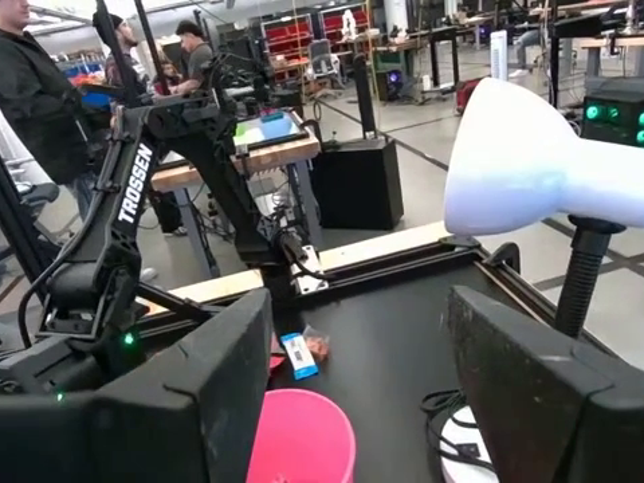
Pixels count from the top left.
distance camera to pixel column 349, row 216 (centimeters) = 295.9
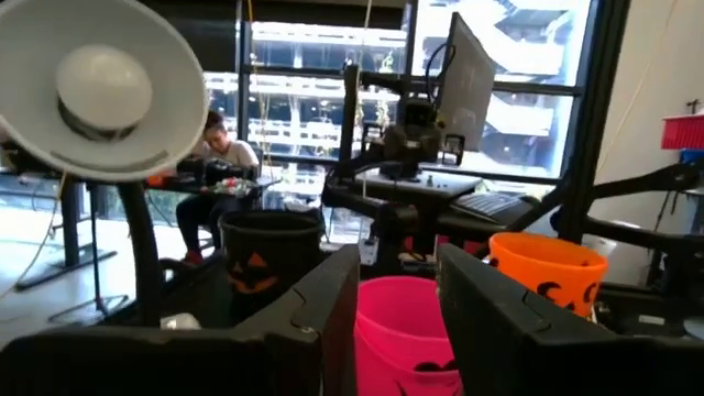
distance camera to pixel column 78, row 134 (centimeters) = 26.7
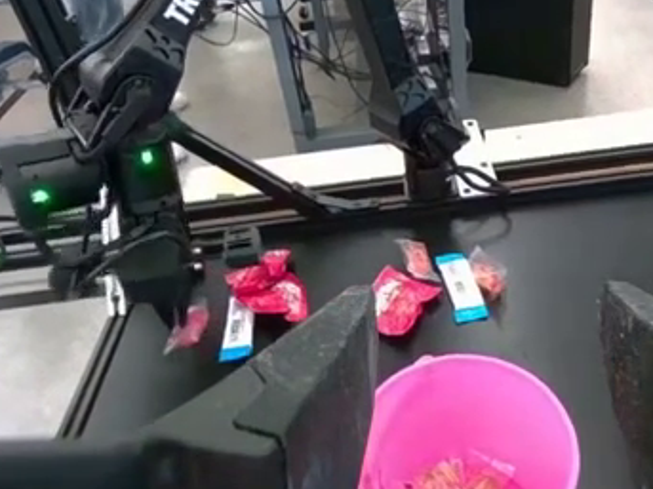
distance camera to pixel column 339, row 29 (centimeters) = 299.9
